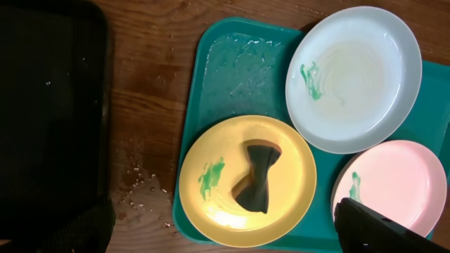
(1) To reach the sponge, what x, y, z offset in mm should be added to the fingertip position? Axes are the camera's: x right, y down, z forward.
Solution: 42, 30, 204
